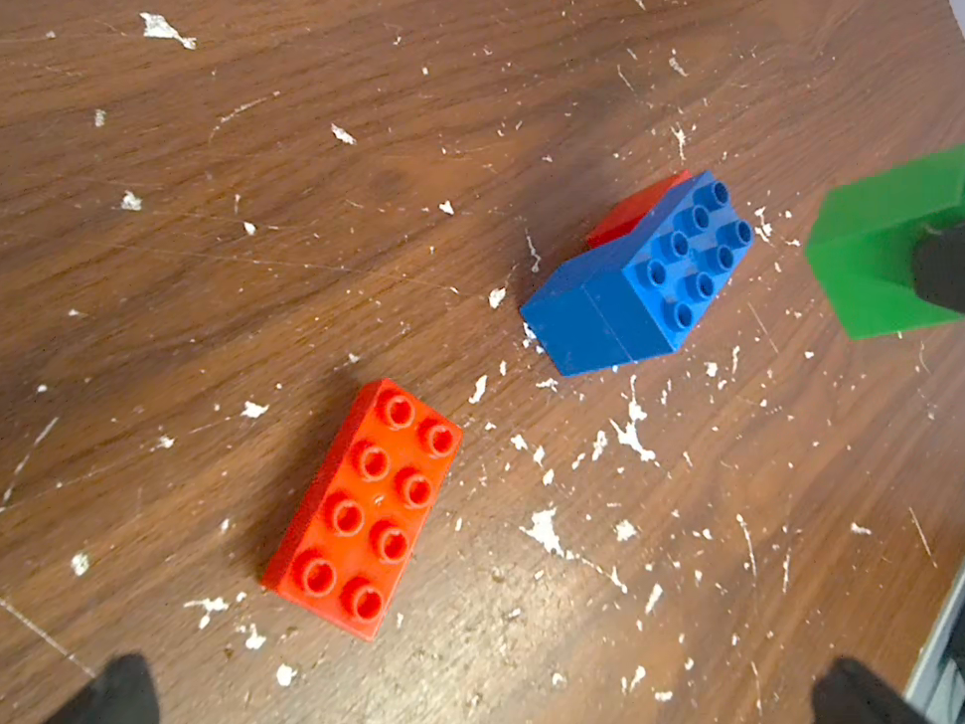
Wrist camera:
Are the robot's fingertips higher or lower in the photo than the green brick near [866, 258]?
The robot's fingertips are lower in the photo.
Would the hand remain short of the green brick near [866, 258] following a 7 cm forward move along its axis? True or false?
true
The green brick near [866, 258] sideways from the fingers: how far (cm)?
My estimate is 10.4 cm right.
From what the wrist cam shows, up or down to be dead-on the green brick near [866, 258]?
Looks like up.
